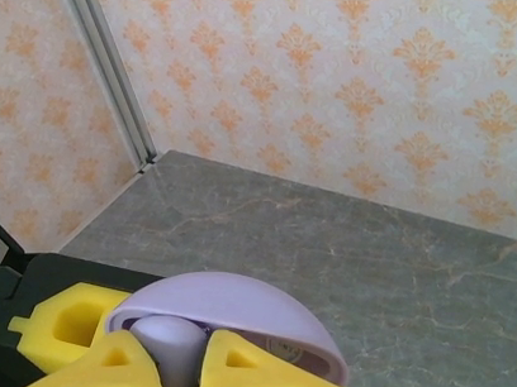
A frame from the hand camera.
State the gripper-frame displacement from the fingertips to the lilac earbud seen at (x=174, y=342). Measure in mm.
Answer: left: 3 mm / up: 8 mm / back: 3 mm
